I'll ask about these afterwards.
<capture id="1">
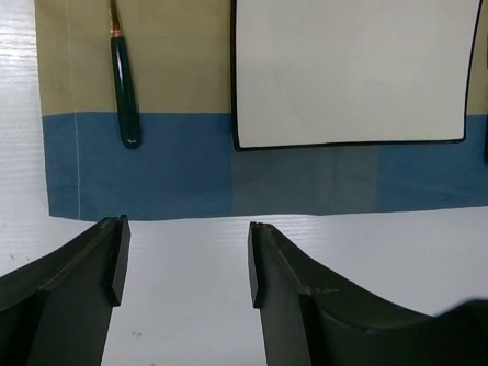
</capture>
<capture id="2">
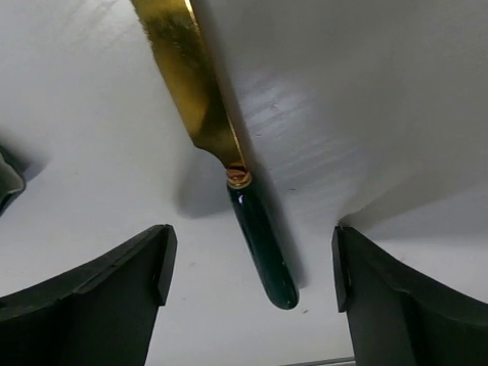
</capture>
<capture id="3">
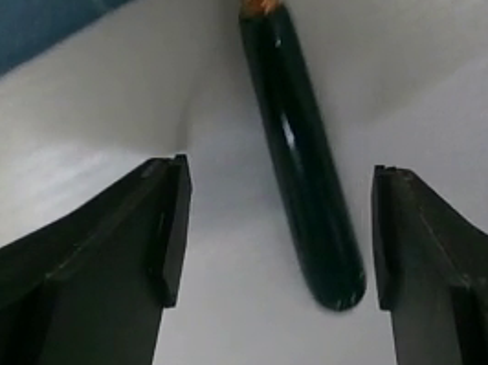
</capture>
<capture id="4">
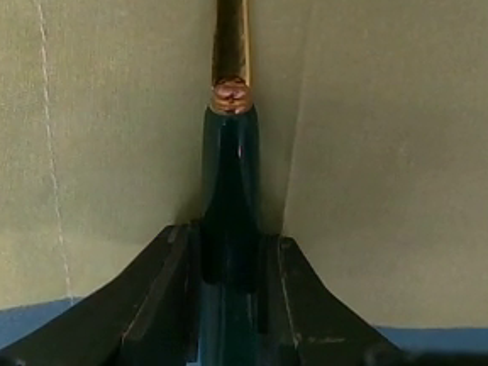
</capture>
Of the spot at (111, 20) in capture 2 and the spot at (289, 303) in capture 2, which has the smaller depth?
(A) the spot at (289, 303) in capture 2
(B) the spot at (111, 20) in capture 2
B
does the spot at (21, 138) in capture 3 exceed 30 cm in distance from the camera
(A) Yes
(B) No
B
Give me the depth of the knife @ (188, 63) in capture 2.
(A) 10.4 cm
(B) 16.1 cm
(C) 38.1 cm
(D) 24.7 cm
A
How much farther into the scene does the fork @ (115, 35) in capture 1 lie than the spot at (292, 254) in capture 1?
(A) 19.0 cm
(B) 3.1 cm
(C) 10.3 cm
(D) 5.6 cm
A
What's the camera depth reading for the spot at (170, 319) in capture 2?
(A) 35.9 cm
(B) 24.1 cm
B
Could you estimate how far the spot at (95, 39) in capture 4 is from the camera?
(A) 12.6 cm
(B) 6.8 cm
A
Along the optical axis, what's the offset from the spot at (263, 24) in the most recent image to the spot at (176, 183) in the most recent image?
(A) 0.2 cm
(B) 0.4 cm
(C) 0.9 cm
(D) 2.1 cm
D
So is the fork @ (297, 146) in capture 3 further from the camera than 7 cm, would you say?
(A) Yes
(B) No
A
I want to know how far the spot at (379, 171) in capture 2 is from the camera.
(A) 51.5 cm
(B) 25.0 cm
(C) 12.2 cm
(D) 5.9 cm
C
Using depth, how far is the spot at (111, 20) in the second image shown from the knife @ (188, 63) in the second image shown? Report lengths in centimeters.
2.2 cm.
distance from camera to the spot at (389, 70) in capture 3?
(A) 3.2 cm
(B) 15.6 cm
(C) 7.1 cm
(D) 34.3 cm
B
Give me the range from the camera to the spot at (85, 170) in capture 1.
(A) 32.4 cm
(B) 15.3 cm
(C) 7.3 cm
A
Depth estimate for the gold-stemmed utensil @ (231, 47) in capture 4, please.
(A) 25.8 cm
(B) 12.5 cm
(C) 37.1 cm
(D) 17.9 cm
B
